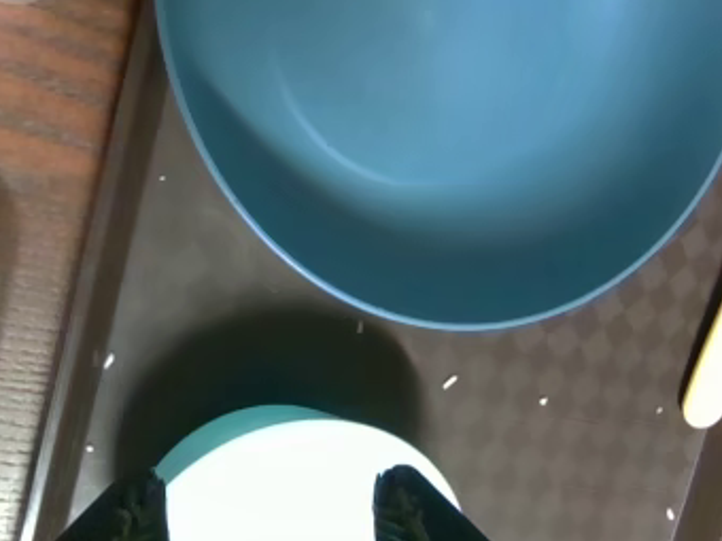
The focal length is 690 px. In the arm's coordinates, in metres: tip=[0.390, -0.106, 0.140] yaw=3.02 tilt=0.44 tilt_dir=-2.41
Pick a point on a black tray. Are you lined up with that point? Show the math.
Black tray: pixel (595, 489)
Going straight down, the gripper lands at: (135, 304)
Offset right in the image ≈ 0.194 m
Offset up in the image ≈ -0.090 m
Image right, in the arm's axes = (cos(yaw), sin(yaw)) = (cos(3.02), sin(3.02)) = (-0.993, 0.121)
Image up, in the arm's axes = (-sin(yaw), cos(yaw)) = (-0.121, -0.993)
Move = offset right × image right + offset up × image up = 0.194 × (-0.993, 0.121) + (-0.090) × (-0.121, -0.993) = (-0.182, 0.113) m
New position = tip + move = (0.390, -0.106) + (-0.182, 0.113) = (0.208, 0.007) m
Length of the move = √((-0.182)² + 0.113²) = 0.214 m
Lined up (within 0.02 m)? 0.214 ≥ 0.02, so no
